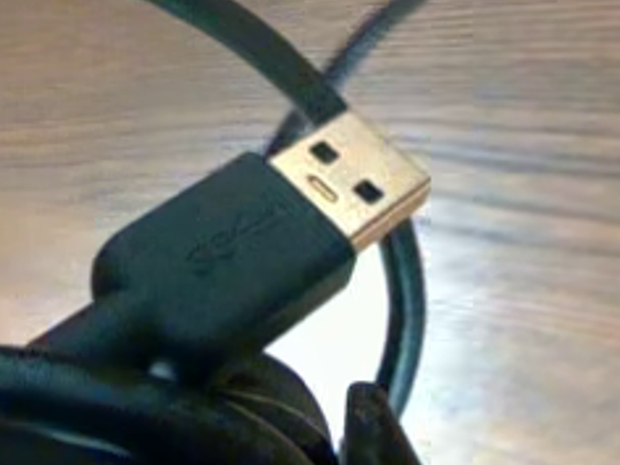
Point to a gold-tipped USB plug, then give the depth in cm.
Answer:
[306, 206], 11.3 cm

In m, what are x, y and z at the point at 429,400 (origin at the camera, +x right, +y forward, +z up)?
(0.037, 0.268, -0.051)

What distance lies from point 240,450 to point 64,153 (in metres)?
0.279

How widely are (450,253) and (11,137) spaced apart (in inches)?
8.10

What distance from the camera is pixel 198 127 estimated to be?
0.285 metres

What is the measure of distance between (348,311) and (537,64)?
0.109 meters

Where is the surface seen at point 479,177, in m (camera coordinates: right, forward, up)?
(0.045, 0.227, 0.015)

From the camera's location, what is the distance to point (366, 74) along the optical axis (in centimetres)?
23.7

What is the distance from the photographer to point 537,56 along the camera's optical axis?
0.672 feet

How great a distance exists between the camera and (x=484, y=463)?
0.264 meters

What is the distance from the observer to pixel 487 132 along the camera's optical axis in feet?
0.725

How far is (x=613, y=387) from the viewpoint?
228mm

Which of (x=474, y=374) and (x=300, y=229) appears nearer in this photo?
(x=300, y=229)

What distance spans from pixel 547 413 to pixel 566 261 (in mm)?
48

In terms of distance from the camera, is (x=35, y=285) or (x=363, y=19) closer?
(x=363, y=19)

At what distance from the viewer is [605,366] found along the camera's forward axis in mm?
227

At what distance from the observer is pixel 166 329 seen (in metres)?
0.099

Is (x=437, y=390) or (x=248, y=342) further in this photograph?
(x=437, y=390)
